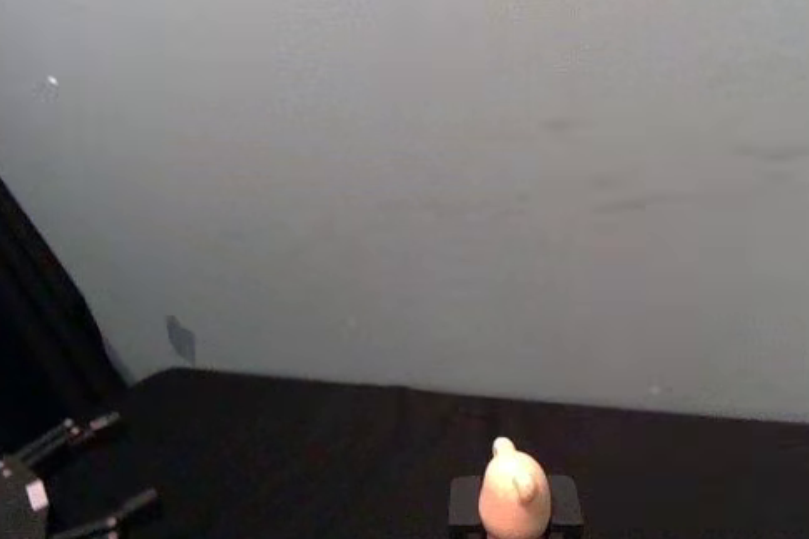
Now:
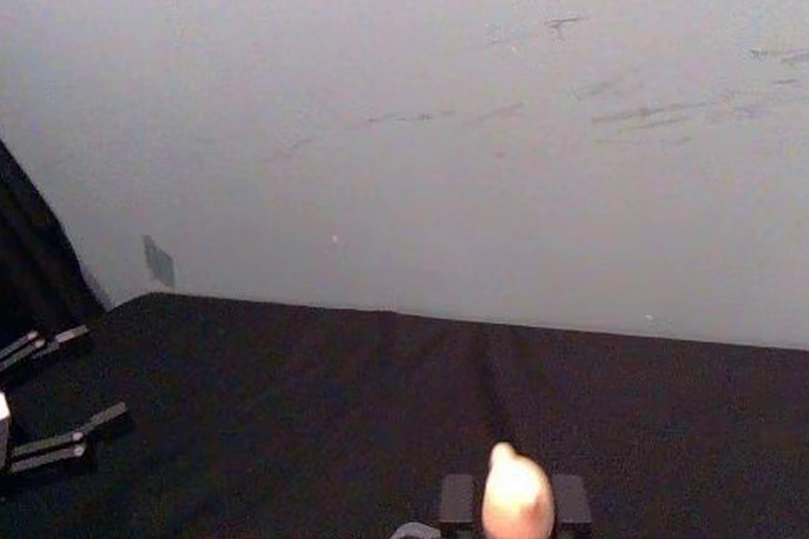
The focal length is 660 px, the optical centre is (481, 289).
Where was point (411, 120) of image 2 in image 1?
[419, 211]
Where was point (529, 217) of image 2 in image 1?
[534, 298]
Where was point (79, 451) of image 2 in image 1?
[113, 538]
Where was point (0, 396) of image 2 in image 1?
[39, 484]
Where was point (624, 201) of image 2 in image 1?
[623, 282]
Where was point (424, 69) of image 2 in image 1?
[430, 165]
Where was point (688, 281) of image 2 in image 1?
[688, 356]
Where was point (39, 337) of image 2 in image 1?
[75, 425]
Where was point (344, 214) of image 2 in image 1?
[359, 296]
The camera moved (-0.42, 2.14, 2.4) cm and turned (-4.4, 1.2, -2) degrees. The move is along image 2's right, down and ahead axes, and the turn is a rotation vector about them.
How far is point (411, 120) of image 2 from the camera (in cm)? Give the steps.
In image 1: (419, 211)
Lens distortion: small
With the camera's turn undone = (419, 211) rotated by (4.4, -1.2, 2) degrees = (408, 156)
Shift in y = 156 - 120 = 36 px
Pixels from centre = 156 - 289 = -133 px
Depth = (focal length * move down - pixels from centre * move ahead) / shift = (660 * 2.14 - (-133) * 2.4) / 36 = (1412.4 - (-319.2)) / 36 = 1731.6 / 36 = 48.1 cm
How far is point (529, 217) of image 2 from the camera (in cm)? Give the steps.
In image 1: (534, 298)
Lens distortion: small
With the camera's turn undone = (534, 298) rotated by (4.4, -1.2, 2) degrees = (521, 249)
Shift in y = 249 - 217 = 32 px
Pixels from centre = 249 - 289 = -40 px
Depth = (focal length * move down - pixels from centre * move ahead) / shift = (660 * 2.14 - (-40) * 2.4) / 32 = (1412.4 - (-96)) / 32 = 1508.4 / 32 = 47.1 cm
